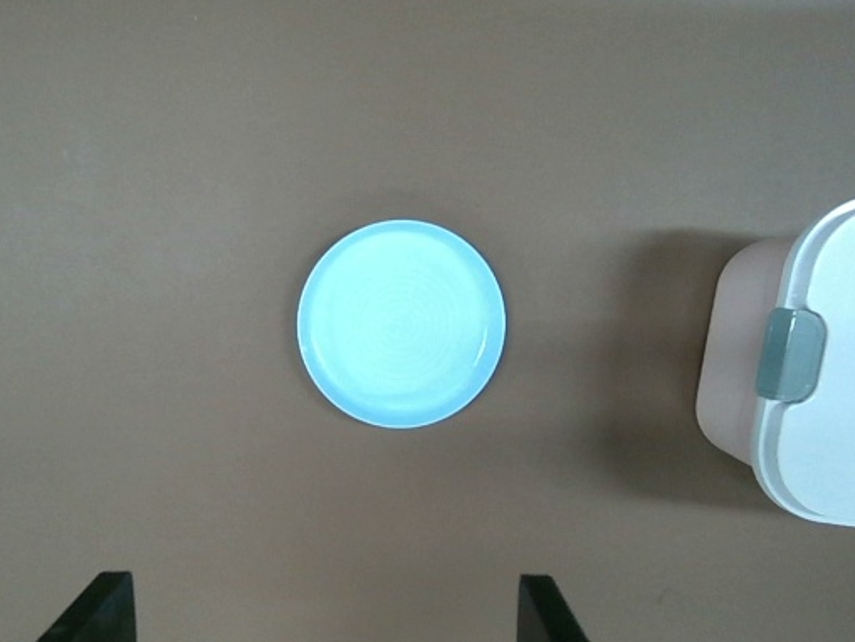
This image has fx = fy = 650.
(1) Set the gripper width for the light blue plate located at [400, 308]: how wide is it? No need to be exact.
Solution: 19 cm
